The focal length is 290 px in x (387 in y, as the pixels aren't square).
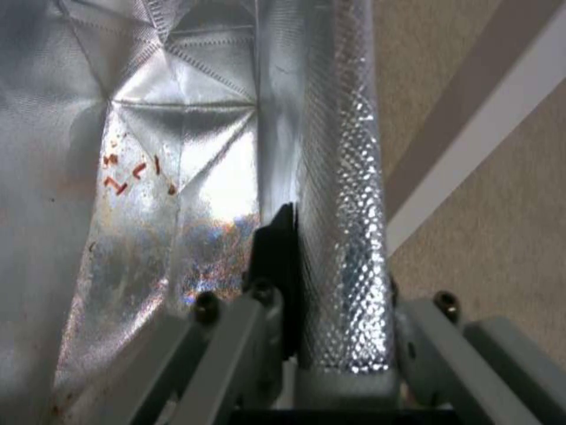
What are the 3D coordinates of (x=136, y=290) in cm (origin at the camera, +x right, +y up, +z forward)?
(-14.2, -5.5, 27.7)

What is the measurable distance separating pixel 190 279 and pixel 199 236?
3.5cm

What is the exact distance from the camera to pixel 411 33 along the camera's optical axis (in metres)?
0.446

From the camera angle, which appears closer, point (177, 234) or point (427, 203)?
point (427, 203)

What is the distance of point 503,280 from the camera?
31.0 centimetres

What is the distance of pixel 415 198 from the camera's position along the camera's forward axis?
0.671 feet

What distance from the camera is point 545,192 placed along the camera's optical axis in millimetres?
359

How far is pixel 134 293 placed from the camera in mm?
276

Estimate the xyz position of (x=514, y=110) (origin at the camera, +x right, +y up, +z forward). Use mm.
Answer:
(117, 39, 141)

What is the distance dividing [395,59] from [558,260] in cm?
27.6

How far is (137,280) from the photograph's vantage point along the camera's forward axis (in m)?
0.279

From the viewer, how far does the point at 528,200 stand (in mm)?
354

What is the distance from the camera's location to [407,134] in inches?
14.74

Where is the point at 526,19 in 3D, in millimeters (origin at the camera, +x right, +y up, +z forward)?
(114, 69, 131)

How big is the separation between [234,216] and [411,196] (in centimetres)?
18.0

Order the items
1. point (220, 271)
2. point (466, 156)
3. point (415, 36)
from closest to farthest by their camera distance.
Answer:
point (466, 156), point (220, 271), point (415, 36)

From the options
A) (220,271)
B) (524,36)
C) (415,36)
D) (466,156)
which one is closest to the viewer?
(524,36)

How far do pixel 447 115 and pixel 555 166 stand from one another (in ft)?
1.069

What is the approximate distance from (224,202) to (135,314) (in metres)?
0.120

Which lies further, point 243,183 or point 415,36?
point 415,36

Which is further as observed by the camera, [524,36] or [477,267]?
[477,267]

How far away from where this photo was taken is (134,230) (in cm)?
29.2

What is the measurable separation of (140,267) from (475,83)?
0.295m
